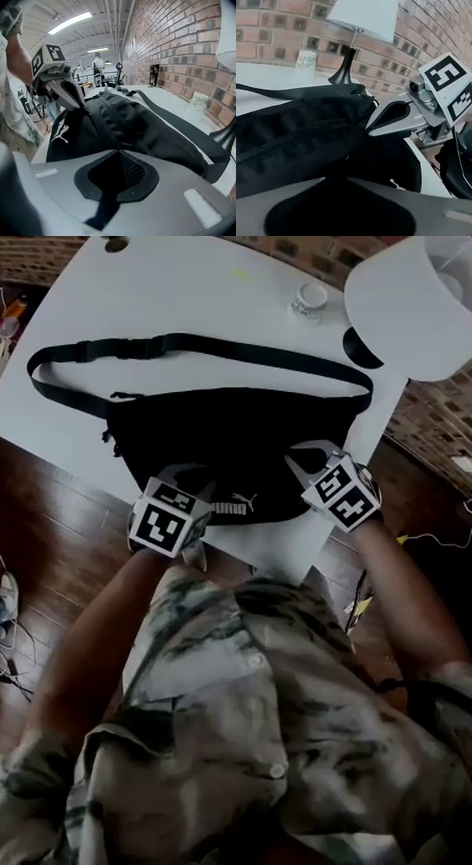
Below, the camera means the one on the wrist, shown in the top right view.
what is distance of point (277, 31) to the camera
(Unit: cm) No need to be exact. About 32 centimeters
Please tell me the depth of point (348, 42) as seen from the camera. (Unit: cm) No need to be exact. About 45 centimeters
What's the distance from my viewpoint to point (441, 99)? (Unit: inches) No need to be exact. About 7 inches
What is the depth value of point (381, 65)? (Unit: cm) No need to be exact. About 58 centimeters
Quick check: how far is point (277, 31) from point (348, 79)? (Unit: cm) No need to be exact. About 32 centimeters
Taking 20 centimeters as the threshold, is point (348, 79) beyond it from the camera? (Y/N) Y
